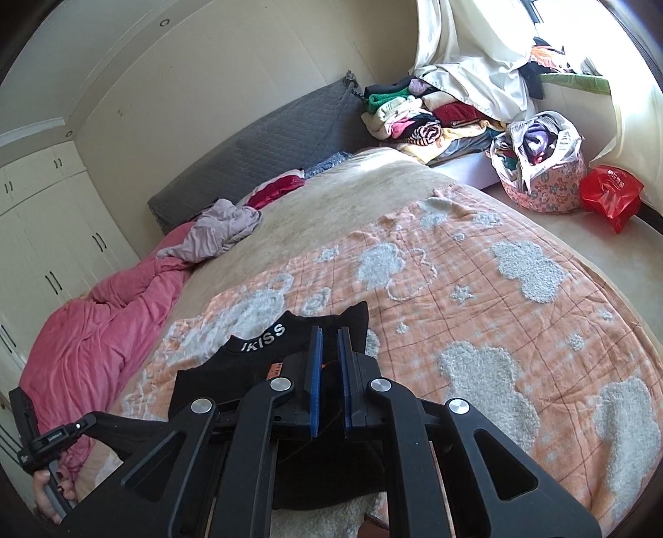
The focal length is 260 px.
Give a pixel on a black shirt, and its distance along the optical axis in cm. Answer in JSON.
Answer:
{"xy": [249, 364], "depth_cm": 38.3}

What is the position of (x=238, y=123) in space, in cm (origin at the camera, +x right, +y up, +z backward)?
(-79.7, 129.5, -185.3)

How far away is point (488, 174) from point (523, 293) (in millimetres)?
1317

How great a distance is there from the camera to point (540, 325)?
0.205m

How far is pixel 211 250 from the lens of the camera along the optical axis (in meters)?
1.128

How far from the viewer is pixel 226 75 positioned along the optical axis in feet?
5.296

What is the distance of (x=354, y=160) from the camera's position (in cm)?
144.9

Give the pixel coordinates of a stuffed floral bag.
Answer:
(539,166)

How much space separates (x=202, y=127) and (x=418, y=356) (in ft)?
8.025

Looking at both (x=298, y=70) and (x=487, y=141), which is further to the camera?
(x=298, y=70)

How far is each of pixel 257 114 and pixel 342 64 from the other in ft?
2.829

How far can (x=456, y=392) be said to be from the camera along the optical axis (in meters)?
0.207

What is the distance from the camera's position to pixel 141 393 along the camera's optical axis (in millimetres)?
443

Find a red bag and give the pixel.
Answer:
(609, 195)

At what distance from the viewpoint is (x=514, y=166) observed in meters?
0.925

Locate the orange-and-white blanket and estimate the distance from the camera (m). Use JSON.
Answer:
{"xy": [477, 290], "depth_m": 0.301}

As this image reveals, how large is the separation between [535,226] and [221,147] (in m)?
2.196

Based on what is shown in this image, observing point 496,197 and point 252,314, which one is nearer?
point 252,314

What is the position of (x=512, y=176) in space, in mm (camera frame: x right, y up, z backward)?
(898, 466, -946)

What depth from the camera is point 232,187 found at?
1.921m

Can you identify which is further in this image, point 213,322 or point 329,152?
point 329,152
